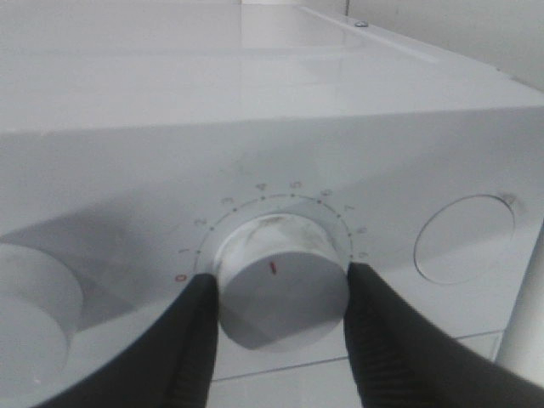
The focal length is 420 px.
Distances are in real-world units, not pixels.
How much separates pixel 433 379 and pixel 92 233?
0.087 m

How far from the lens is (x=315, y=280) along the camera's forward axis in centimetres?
10.8

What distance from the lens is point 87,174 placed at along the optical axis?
10.5cm

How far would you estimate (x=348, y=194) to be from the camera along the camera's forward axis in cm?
11.9

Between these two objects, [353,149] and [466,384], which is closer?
[466,384]

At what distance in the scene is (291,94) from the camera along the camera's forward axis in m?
0.122

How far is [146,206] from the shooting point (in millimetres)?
111

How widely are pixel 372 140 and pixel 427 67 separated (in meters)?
0.063

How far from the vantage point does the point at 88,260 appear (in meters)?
0.115

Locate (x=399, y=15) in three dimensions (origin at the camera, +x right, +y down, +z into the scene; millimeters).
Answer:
(82, -112, 278)

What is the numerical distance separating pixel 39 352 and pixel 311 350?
8.1cm

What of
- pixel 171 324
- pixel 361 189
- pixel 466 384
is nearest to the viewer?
pixel 466 384

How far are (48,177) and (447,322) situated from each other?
0.133 metres

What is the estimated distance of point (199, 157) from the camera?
10.7cm

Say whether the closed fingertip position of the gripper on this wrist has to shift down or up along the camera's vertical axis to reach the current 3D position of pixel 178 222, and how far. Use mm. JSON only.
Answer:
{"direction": "up", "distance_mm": 22}

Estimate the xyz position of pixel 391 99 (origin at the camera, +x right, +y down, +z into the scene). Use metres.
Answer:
(0.034, -0.026, 0.122)

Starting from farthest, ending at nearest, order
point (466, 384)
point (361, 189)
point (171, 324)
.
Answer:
point (361, 189), point (171, 324), point (466, 384)

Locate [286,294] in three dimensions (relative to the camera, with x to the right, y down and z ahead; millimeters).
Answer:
(4, 27, 109)

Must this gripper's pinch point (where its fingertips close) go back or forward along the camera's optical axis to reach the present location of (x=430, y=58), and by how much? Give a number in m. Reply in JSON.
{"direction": "forward", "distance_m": 0.054}

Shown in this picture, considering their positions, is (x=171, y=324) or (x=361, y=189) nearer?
(x=171, y=324)

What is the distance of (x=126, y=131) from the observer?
0.102 meters

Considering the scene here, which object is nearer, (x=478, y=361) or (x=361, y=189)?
(x=478, y=361)

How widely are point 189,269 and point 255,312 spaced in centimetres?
2.4

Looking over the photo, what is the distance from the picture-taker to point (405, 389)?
0.079 meters

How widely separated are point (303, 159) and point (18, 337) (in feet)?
0.275

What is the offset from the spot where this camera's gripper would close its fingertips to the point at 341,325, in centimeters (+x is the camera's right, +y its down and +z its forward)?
(2.2, 1.3, 1.8)

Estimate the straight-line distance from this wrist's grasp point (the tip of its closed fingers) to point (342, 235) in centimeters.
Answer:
2.7
